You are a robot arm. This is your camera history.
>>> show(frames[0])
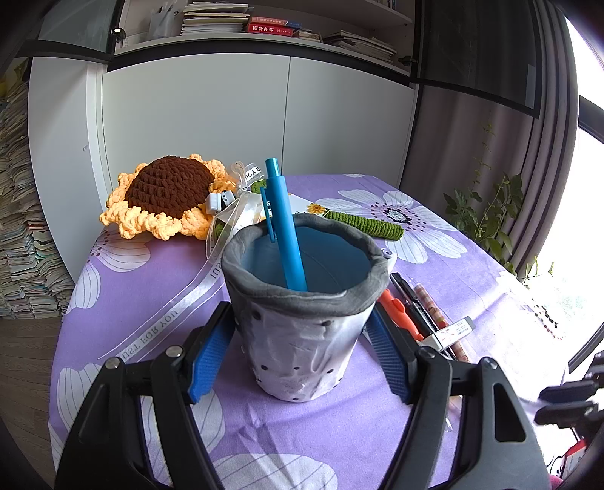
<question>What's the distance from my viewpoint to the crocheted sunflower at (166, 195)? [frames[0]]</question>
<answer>I'd say 23.3 centimetres.</answer>
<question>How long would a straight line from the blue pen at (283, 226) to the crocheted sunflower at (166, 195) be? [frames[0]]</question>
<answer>Somewhere around 20.3 centimetres.</answer>
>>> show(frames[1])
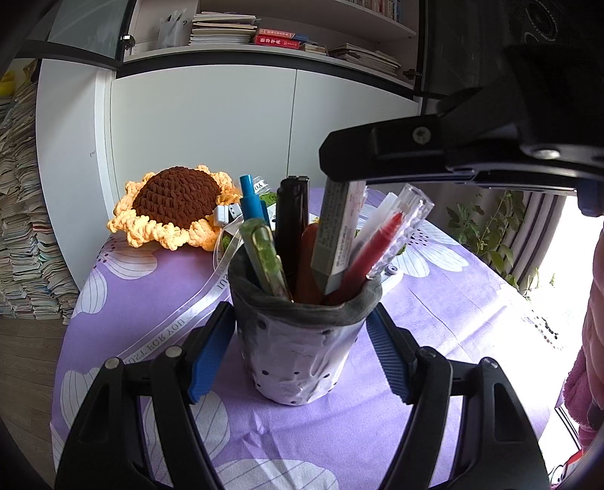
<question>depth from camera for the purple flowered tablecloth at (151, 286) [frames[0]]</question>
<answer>Somewhere near 19.3 centimetres.</answer>
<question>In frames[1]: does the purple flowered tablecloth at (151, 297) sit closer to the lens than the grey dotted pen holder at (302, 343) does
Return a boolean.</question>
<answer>false</answer>
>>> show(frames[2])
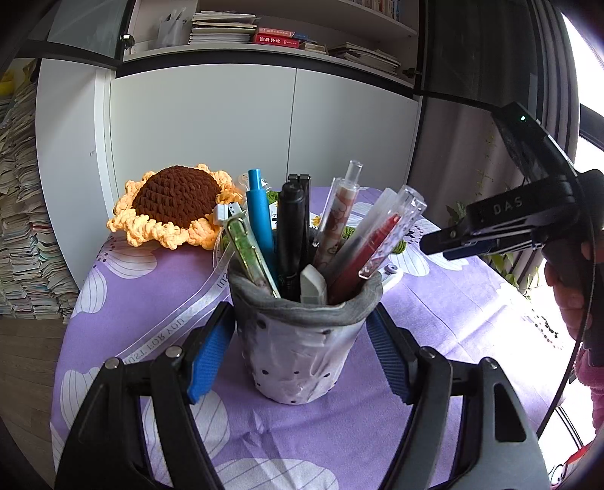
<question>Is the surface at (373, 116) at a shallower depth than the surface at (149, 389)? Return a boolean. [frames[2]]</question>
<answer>false</answer>
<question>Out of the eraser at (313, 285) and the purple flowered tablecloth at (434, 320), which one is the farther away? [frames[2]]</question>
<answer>The farther one is the purple flowered tablecloth.</answer>
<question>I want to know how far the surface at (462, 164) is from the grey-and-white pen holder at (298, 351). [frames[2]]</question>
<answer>My estimate is 89.2 centimetres.</answer>
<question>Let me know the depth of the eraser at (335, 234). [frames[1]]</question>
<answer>It's roughly 8.7 centimetres from the lens.</answer>
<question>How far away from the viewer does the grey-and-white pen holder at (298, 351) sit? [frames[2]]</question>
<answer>Somewhere near 9.0 centimetres.</answer>
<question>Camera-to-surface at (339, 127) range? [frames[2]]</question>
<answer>It's roughly 65.7 centimetres from the lens.</answer>
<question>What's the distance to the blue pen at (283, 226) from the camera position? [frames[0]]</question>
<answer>10.7 centimetres, roughly.</answer>
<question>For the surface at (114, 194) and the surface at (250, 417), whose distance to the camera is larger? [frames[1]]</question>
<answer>I'd go with the surface at (114, 194).</answer>
